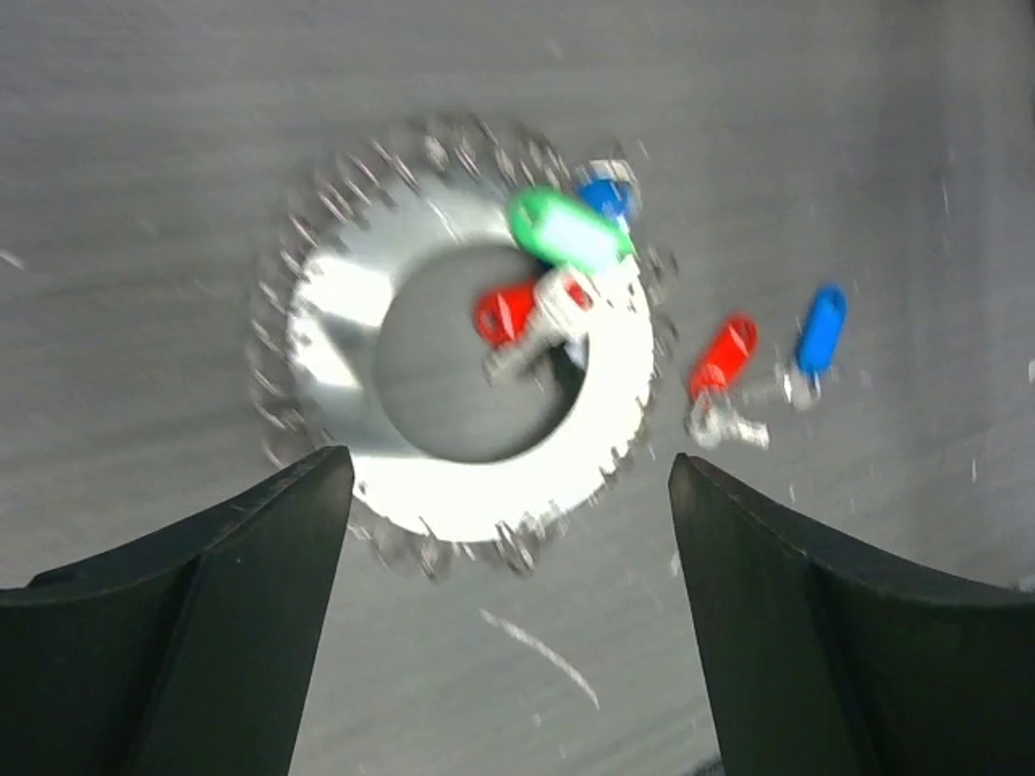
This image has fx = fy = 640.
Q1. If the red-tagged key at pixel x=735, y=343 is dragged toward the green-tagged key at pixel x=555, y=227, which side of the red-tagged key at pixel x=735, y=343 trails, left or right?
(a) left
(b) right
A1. b

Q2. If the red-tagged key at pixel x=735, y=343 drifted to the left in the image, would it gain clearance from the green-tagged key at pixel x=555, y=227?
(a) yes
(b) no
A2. b

